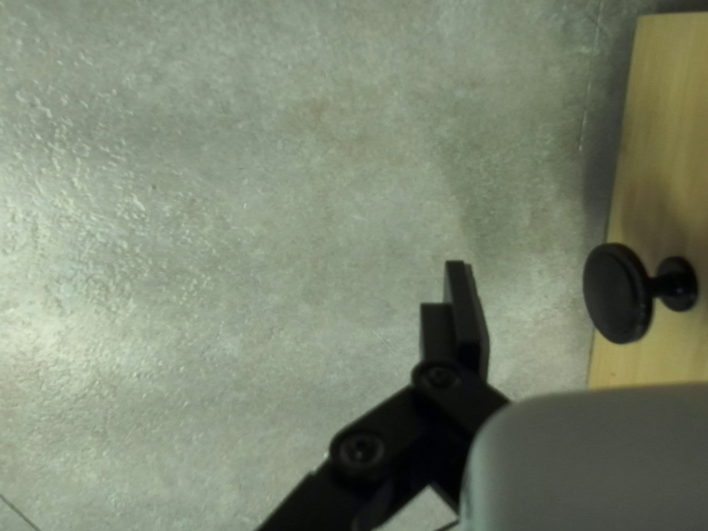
Of the spot at pixel (261, 370) and the spot at pixel (254, 38), which one is farther from the camera?
A: the spot at pixel (254, 38) B: the spot at pixel (261, 370)
-> B
So how far is the spot at pixel (149, 352) from the spot at pixel (88, 487)?
A: 88 millimetres B: 123 millimetres C: 63 millimetres
-> C
Guess how far the spot at pixel (88, 487) is from the lens.
A: 48 millimetres B: 78 millimetres C: 127 millimetres D: 206 millimetres
-> D
Find the distance between the spot at pixel (238, 291) and the camera.
A: 131 millimetres B: 184 millimetres C: 67 millimetres D: 94 millimetres
-> B
